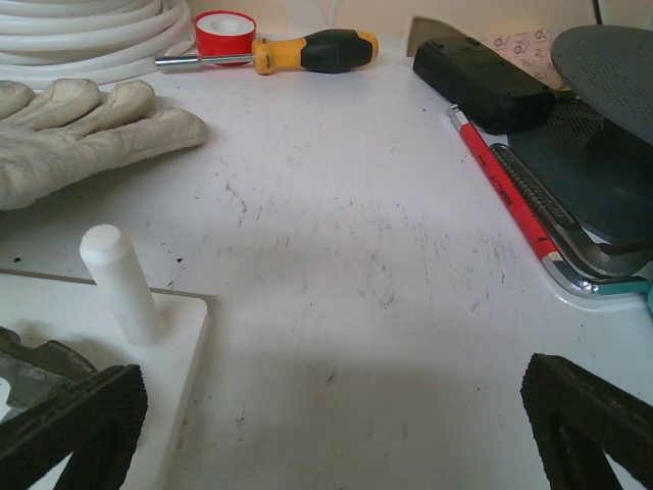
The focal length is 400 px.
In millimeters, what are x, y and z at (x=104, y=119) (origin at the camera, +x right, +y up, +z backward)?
(-127, 72, -228)

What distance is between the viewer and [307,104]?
0.306 meters

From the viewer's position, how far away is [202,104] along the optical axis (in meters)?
0.287

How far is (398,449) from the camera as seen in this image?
155 millimetres

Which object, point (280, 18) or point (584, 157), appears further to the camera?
point (280, 18)

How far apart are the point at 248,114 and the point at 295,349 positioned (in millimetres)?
184

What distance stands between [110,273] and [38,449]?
0.059 meters

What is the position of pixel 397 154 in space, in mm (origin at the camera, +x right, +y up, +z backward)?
(52, 62, -279)

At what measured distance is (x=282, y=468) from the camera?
0.146 metres

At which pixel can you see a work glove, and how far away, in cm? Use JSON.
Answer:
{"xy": [71, 138], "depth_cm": 19.1}

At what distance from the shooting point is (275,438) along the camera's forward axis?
15.2 centimetres

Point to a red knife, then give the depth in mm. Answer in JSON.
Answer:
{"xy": [500, 188], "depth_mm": 260}

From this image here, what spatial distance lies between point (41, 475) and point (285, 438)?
101 mm

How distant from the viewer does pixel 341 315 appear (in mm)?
191

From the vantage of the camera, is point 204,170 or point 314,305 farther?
point 204,170

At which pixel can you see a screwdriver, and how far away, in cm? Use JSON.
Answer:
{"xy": [307, 52], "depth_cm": 32.0}

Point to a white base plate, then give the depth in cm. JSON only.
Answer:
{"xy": [167, 340], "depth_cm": 15.7}

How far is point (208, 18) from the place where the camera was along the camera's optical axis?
1.086ft

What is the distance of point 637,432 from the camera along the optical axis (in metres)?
0.061

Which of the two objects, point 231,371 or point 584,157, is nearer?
point 231,371

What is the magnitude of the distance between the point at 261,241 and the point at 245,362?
0.224 feet
